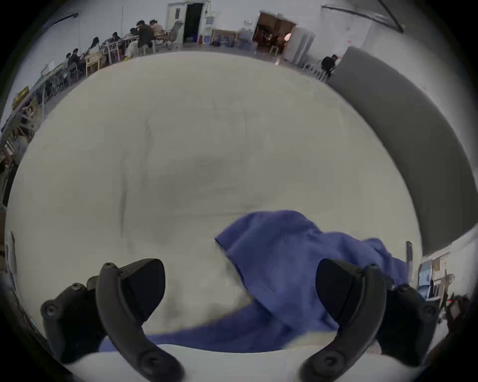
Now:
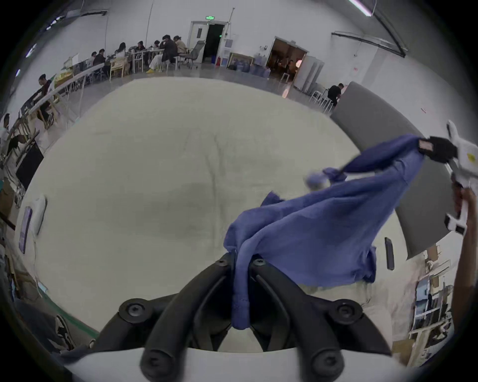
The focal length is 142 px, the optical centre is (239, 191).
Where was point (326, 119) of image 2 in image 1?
[323, 85]
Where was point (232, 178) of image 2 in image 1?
[154, 184]
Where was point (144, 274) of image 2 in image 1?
out of view
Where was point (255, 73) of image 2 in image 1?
[241, 47]
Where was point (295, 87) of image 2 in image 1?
[286, 59]
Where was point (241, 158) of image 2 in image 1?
[180, 141]
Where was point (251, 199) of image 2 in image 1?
[186, 228]
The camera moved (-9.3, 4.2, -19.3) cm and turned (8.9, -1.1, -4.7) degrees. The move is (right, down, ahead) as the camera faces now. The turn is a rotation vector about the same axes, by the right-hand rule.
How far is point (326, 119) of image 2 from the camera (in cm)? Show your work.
Same point in image 1: (323, 85)
Lens distortion: too large to triangulate
Depth ≈ 107.7 cm
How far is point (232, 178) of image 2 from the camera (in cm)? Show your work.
Same point in image 1: (154, 184)
Lens distortion: too large to triangulate
Depth ≈ 36.3 cm
